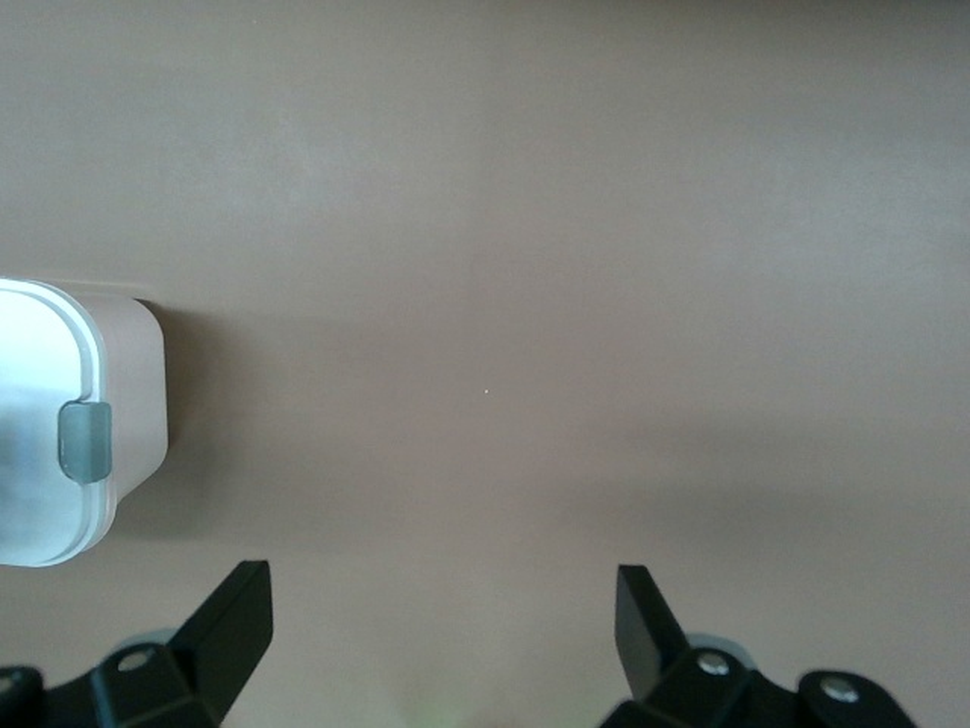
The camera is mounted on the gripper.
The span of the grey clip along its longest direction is 6.8 cm.
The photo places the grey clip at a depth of 46.0 cm.
